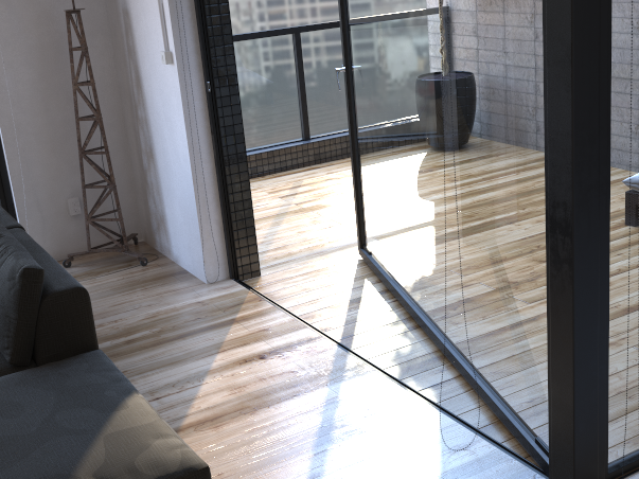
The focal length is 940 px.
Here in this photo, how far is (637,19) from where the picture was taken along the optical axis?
2526 millimetres

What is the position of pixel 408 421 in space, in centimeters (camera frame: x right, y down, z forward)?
(32, 66, 337)

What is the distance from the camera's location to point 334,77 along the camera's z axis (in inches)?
292

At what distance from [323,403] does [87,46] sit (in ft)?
9.16

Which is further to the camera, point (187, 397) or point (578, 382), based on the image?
point (187, 397)

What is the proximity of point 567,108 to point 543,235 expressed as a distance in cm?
48

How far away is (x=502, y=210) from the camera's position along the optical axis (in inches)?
121

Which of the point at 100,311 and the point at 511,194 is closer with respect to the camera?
the point at 511,194

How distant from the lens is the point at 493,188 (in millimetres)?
3128

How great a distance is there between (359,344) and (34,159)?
234 cm

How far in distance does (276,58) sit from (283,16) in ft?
118

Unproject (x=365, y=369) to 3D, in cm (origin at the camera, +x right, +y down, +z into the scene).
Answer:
(19, 53, 381)

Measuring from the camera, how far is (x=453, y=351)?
12.5 feet

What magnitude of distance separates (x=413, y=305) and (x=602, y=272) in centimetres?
173

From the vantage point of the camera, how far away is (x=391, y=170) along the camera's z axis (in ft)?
14.3

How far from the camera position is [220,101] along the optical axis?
15.5 feet

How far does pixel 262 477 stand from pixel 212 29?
7.84 feet

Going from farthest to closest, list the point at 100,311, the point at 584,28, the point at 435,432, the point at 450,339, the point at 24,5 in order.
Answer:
the point at 24,5 > the point at 100,311 > the point at 450,339 > the point at 435,432 > the point at 584,28

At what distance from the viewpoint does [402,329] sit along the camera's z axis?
4237 mm

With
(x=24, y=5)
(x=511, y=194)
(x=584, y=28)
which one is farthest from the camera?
(x=24, y=5)

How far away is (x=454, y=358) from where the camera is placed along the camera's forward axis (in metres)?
3.78

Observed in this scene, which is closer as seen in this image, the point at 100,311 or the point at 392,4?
the point at 392,4

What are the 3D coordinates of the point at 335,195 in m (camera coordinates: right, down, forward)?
(0.11, -0.30, 6.49)
